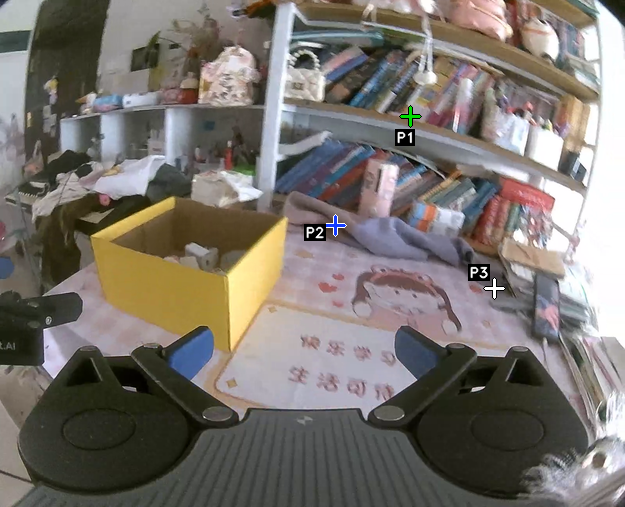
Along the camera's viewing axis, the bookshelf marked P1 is 26.8 inches out.
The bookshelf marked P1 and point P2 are 14.6 inches apart.
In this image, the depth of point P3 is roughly 23.6 inches.
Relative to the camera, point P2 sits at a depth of 28.1 inches.
